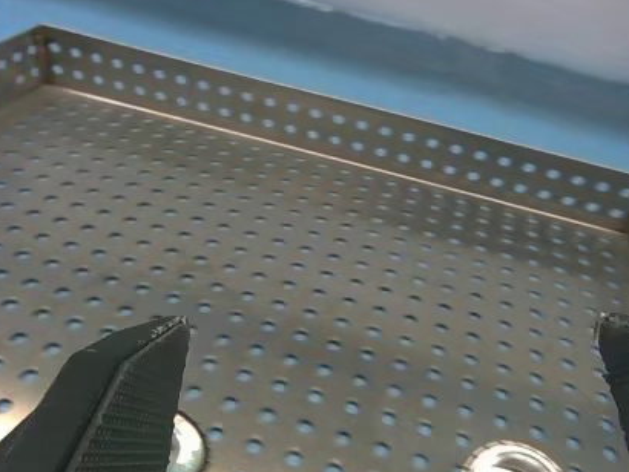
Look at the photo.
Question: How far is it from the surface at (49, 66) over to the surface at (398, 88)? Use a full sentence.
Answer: A string stretched from the surface at (49, 66) to the surface at (398, 88) would measure 282 mm.

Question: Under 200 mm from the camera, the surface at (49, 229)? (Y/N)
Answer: N.

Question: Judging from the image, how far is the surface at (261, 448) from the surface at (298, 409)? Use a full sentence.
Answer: As the crow flies, the surface at (261, 448) to the surface at (298, 409) is 23 mm.

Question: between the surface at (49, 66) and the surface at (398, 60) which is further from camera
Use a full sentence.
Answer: Checking the surface at (49, 66) against the surface at (398, 60), the farther from the camera turns out to be the surface at (398, 60).

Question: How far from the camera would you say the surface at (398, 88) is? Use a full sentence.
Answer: The camera is separated from the surface at (398, 88) by 542 mm.

